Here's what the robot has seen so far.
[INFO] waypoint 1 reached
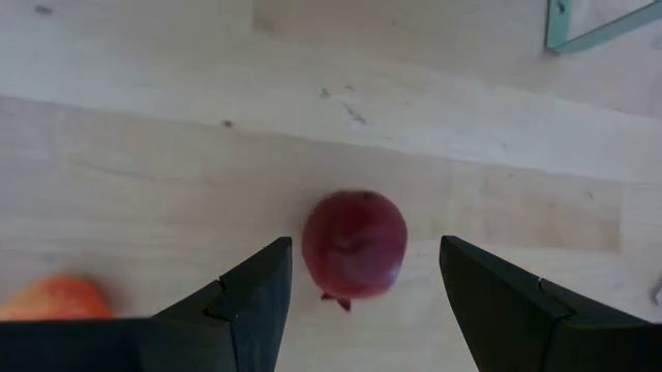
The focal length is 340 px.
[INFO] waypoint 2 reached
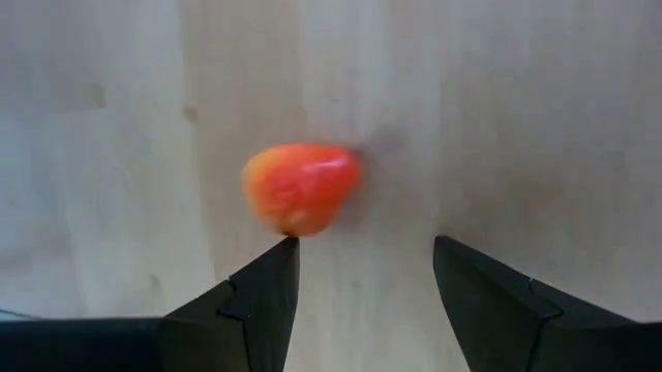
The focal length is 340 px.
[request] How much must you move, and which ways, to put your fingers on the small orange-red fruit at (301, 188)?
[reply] The displacement from the fingertips to the small orange-red fruit at (301, 188) in the end-effector frame is 2.0cm to the left, 2.2cm up and 0.4cm back.
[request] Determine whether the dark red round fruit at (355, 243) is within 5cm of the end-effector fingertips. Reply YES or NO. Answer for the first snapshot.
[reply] YES.
